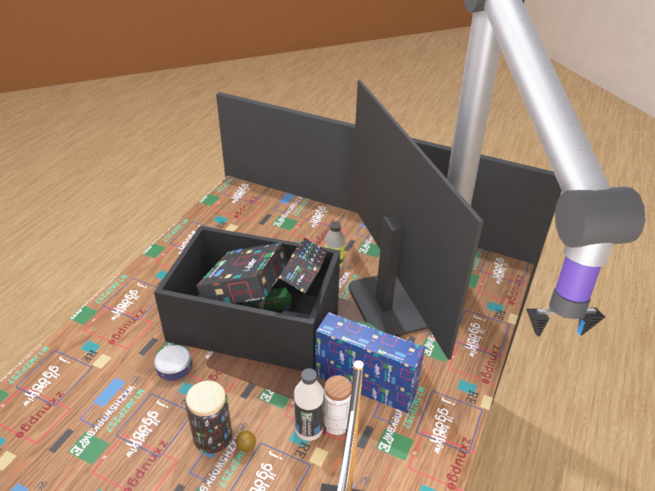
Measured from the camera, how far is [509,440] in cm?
204.3

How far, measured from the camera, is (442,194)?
1158 millimetres

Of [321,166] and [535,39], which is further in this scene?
[321,166]

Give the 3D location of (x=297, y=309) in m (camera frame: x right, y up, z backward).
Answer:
(-0.079, -0.169, -1.561)

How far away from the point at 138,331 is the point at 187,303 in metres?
0.229

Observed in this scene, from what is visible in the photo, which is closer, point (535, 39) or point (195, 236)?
point (535, 39)

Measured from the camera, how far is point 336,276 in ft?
4.942

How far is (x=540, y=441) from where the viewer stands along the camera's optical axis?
2.043 metres

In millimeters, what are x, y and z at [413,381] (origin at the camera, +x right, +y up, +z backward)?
(180, -287, -1251)

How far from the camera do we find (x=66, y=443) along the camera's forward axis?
1256 mm

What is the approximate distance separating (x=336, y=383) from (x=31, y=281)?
6.300ft

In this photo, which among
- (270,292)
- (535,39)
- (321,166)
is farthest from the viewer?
(321,166)

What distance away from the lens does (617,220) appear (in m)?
0.880

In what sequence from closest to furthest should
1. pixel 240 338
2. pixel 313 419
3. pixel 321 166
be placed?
pixel 313 419 < pixel 240 338 < pixel 321 166

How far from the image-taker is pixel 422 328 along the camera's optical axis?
4.954 ft

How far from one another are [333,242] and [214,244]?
32.0cm

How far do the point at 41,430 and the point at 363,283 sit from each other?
85.1 cm

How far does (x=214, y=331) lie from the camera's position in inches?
55.05

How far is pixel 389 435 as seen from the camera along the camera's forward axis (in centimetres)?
128.3

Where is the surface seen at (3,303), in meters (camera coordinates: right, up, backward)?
(-1.367, -0.244, -2.505)

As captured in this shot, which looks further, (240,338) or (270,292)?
(270,292)

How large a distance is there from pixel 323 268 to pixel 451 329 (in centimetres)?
41.2

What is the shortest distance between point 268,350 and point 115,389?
14.17 inches
